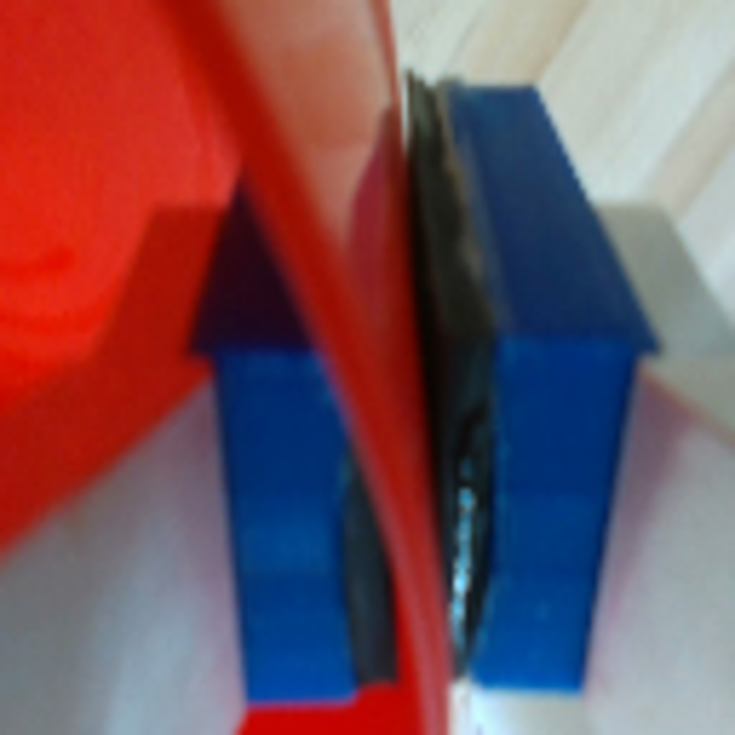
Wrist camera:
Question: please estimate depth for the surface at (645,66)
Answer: 28.7 centimeters

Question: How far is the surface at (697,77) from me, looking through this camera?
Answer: 29.8 centimeters

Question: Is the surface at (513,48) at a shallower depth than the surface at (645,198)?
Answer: Yes

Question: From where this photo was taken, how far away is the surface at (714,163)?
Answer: 32.3 centimeters

